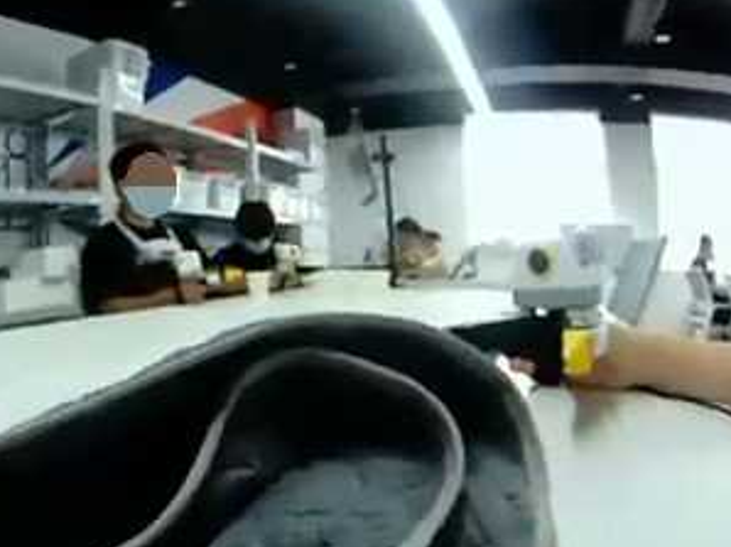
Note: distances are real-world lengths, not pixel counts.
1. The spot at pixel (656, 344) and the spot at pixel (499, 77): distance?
~5.714 metres
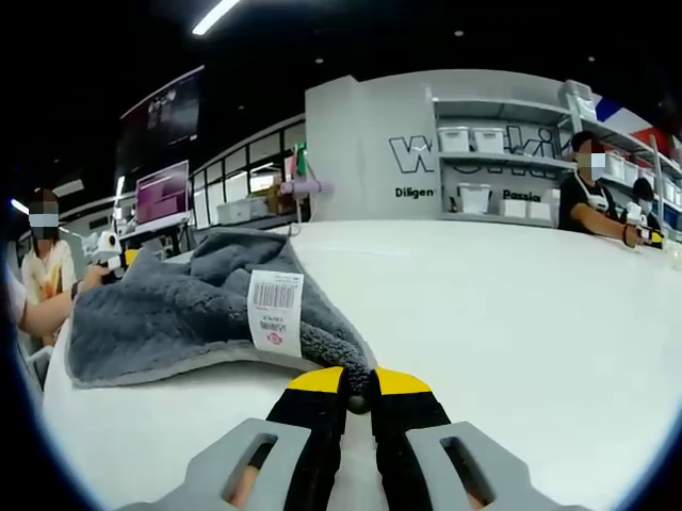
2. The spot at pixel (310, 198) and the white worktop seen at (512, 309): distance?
~2.973 metres
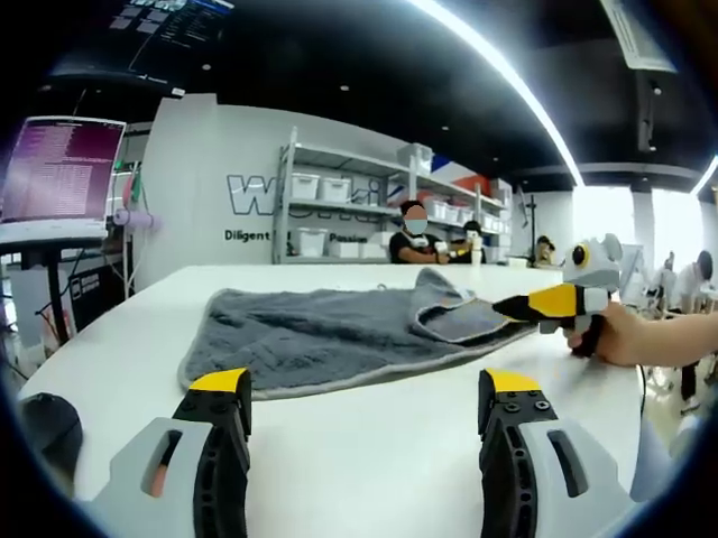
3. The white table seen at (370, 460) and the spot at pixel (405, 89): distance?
~3.063 metres
